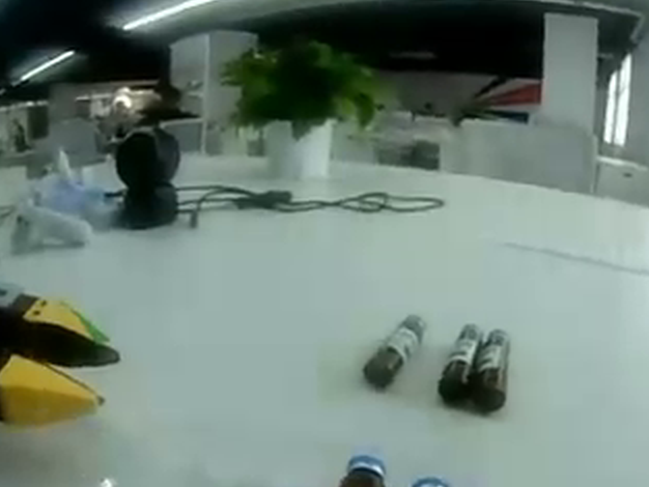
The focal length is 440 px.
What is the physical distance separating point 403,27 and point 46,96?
4436mm

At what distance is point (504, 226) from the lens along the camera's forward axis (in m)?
0.591

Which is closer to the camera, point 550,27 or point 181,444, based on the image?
point 181,444

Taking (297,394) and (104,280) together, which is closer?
(297,394)

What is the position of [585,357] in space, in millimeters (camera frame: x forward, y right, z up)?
(252, 177, -74)

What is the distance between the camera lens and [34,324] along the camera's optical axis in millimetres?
181

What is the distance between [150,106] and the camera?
4.391m

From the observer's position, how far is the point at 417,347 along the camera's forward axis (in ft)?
0.893

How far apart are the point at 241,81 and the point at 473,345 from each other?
775 millimetres

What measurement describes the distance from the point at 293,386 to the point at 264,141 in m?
0.801

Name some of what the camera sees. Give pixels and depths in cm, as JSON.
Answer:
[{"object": "white table", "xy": [239, 332], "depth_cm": 29.6}]

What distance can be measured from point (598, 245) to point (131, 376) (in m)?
0.567

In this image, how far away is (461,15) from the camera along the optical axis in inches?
170.57

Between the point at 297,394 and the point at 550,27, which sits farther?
the point at 550,27

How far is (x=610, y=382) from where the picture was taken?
22.1cm

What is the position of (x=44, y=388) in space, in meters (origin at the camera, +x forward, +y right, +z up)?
(0.153, -0.122, -0.057)

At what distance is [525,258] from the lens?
1.504 feet

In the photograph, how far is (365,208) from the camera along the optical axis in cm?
67.8
